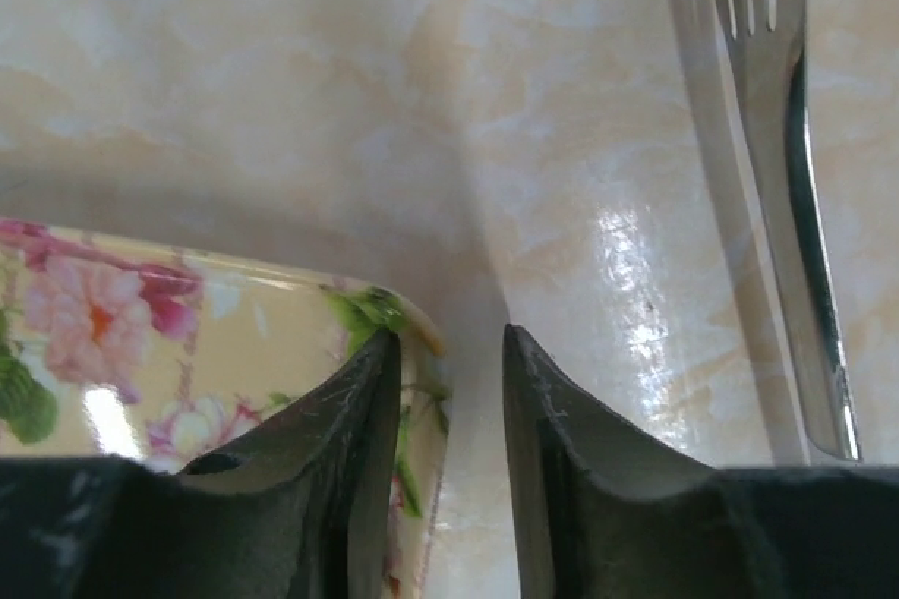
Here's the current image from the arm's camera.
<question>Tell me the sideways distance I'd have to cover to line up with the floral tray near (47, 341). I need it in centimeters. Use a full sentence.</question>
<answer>Centering the tool tip on the floral tray near (47, 341) calls for a sideways translation of 9.8 cm to the left.</answer>
